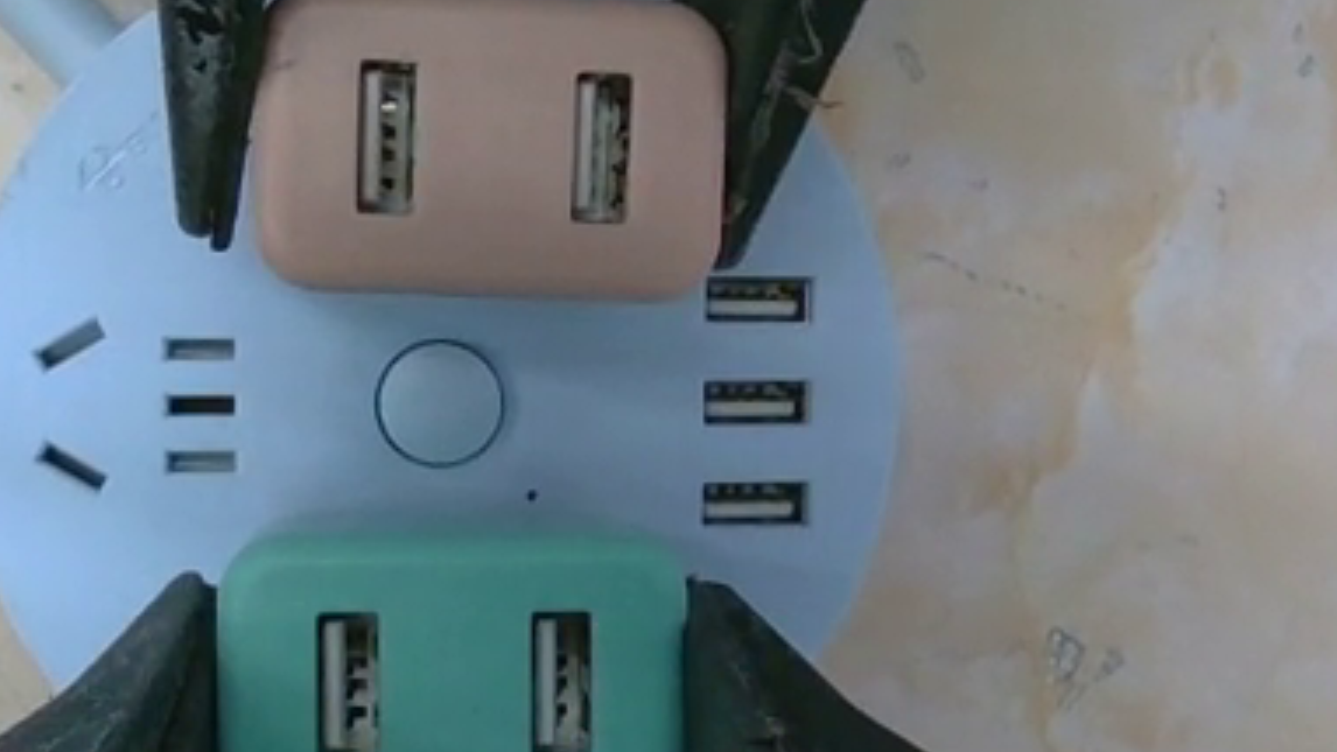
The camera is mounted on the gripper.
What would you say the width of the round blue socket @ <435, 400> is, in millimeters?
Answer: 14 mm.
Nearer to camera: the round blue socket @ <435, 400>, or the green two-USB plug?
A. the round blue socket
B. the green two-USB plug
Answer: B
